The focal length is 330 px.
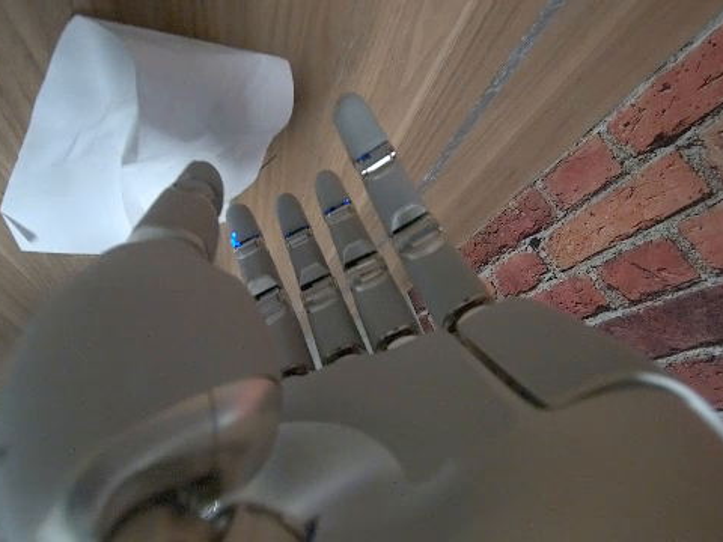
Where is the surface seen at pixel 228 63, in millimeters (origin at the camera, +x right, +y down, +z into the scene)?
(-60, -85, 144)

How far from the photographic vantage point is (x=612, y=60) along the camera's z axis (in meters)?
0.365

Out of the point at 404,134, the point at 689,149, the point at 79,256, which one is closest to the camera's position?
the point at 79,256

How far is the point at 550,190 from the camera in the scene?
560 millimetres

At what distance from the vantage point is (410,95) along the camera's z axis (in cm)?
25.1

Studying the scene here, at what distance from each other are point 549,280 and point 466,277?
0.571m

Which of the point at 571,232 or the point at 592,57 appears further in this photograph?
the point at 571,232

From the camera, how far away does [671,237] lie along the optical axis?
0.467 m

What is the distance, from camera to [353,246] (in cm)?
14.1

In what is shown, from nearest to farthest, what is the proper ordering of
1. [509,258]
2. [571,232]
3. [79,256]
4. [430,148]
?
[79,256]
[430,148]
[571,232]
[509,258]

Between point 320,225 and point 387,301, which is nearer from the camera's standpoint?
point 387,301

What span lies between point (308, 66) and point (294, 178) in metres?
0.088

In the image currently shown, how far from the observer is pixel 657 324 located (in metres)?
0.500

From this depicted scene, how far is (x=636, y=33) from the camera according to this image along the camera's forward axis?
13.59 inches

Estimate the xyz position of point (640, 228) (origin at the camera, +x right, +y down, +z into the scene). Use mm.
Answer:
(344, -48, 487)

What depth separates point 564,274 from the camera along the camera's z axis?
0.581 meters

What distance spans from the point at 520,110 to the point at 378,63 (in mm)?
205

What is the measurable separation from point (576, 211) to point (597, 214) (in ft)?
0.084

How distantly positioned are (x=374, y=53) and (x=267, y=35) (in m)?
0.069

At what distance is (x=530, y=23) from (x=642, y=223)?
34.0 cm

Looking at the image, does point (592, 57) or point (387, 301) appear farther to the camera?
point (592, 57)

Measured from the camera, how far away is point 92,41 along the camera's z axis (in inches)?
4.53

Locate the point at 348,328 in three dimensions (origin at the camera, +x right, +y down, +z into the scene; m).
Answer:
(-0.006, 0.019, 0.122)
